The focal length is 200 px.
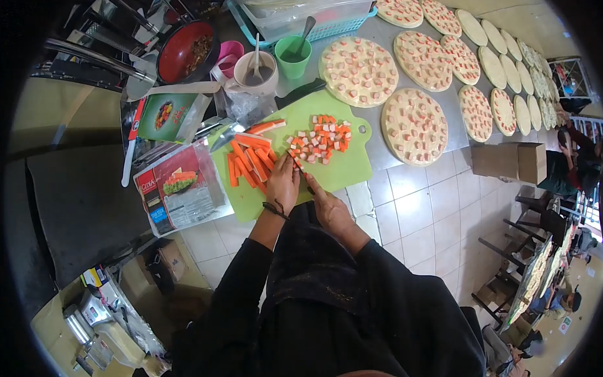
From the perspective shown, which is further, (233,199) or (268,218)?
(233,199)

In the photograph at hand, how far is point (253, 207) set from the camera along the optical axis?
1.554ft

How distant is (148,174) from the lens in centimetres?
41.8

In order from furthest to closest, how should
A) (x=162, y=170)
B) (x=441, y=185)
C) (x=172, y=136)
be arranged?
1. (x=441, y=185)
2. (x=162, y=170)
3. (x=172, y=136)

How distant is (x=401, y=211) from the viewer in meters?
1.237

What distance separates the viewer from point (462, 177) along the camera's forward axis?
47.18 inches

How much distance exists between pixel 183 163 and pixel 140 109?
200mm

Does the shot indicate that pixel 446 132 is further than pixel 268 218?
Yes

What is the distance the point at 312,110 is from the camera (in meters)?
0.436

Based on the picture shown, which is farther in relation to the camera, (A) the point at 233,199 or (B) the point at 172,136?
(A) the point at 233,199

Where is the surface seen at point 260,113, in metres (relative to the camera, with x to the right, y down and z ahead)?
(-0.101, -0.185, 0.459)

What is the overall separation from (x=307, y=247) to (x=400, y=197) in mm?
879

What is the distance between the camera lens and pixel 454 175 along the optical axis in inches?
46.99

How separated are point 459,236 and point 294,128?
1697mm

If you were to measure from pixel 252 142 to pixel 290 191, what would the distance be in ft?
0.464

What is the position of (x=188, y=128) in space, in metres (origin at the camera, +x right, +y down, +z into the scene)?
(-0.225, -0.122, 0.339)

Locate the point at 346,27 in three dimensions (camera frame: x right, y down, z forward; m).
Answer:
(0.104, -0.404, 0.367)

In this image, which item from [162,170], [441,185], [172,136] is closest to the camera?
[172,136]

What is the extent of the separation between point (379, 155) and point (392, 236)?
0.568 meters

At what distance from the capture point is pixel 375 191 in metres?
1.220

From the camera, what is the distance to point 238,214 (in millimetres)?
476

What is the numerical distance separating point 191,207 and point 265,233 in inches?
8.31

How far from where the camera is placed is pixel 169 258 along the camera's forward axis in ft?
3.688
